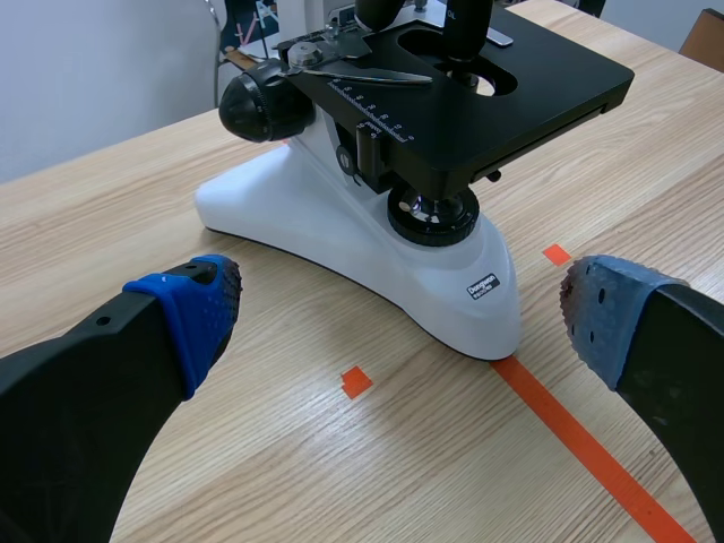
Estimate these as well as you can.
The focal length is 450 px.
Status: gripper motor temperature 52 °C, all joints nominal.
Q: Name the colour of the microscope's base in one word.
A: White
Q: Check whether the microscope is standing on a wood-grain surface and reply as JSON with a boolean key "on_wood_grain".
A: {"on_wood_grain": true}
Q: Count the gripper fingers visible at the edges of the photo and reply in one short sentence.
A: There are two gripper fingers.
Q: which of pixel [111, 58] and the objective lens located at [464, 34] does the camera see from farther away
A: Pixel [111, 58] sits farther back.
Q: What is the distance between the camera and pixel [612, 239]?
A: It's about 0.402m away.
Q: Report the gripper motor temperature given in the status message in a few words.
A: It is 52 °C.
